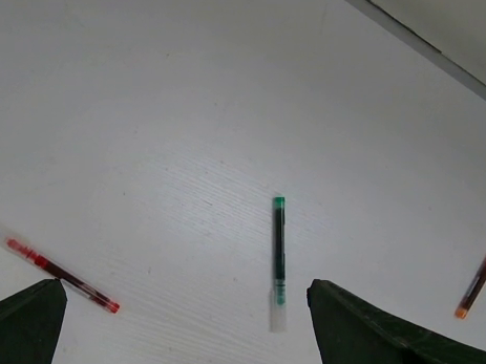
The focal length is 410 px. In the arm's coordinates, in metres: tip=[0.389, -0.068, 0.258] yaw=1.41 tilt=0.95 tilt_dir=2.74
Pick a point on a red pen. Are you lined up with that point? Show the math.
Red pen: at (48, 264)
Where the gripper would land, going straight down: (114, 265)
Offset right in the picture ≈ -0.058 m
Offset up in the picture ≈ 0.002 m
Picture right, in the arm's axes = (cos(yaw), sin(yaw)) = (cos(1.41), sin(1.41)) = (0.160, 0.987)
Picture up, in the arm's axes = (-sin(yaw), cos(yaw)) = (-0.987, 0.160)
Move = offset right × picture right + offset up × picture up = -0.058 × (0.160, 0.987) + 0.002 × (-0.987, 0.160) = (-0.011, -0.057) m
Goal = tip + move = (0.389, -0.068) + (-0.011, -0.057) = (0.378, -0.125) m
Length of the move = √((-0.011)² + (-0.057)²) = 0.058 m
Lined up (within 0.02 m)? 0.058 ≥ 0.02, so no
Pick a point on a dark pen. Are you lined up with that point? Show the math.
Dark pen: at (278, 257)
Where the gripper would land, going straight down: (114, 265)
Offset right in the picture ≈ 0.167 m
Offset up in the picture ≈ 0.005 m
Picture right, in the arm's axes = (cos(yaw), sin(yaw)) = (cos(1.41), sin(1.41)) = (0.160, 0.987)
Picture up, in the arm's axes = (-sin(yaw), cos(yaw)) = (-0.987, 0.160)
Move = offset right × picture right + offset up × picture up = 0.167 × (0.160, 0.987) + 0.005 × (-0.987, 0.160) = (0.022, 0.166) m
Goal = tip + move = (0.389, -0.068) + (0.022, 0.166) = (0.411, 0.098) m
Length of the move = √(0.022² + 0.166²) = 0.167 m
Lined up (within 0.02 m)? 0.167 ≥ 0.02, so no
